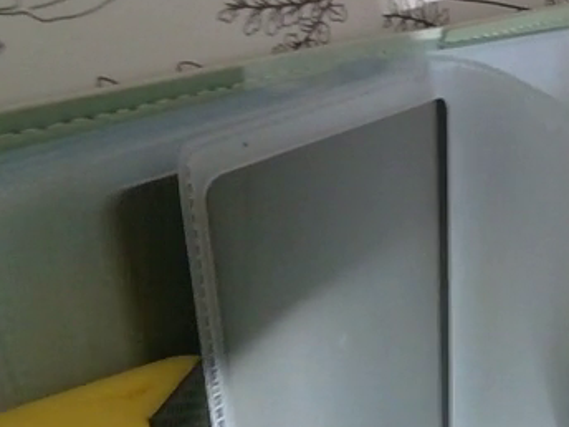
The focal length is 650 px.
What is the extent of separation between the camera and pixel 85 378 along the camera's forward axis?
0.099 meters

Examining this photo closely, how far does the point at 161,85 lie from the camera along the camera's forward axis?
0.320 feet

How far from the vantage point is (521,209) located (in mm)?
108

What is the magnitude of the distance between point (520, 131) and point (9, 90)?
0.076 m

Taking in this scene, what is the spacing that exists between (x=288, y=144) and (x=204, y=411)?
0.132 feet

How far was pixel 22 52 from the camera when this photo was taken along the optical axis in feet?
0.283

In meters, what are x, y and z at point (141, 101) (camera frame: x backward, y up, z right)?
(-0.097, 0.016, -0.021)

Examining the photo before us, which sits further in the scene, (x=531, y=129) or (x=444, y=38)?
(x=444, y=38)

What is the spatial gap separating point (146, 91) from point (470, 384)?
0.302 ft

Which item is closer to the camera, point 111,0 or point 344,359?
point 111,0

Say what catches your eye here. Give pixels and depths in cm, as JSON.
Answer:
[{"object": "grey card", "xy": [329, 315], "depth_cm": 11.7}, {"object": "raised sleeve", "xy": [510, 249], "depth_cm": 11.4}]

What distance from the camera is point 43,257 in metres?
0.092

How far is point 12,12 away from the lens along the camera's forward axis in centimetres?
8.4

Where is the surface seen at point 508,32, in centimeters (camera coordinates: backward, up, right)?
(-13.8, 4.1, 5.1)

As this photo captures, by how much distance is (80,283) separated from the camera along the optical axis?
0.095 m

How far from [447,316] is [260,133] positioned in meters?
0.066

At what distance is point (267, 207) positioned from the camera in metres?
0.103
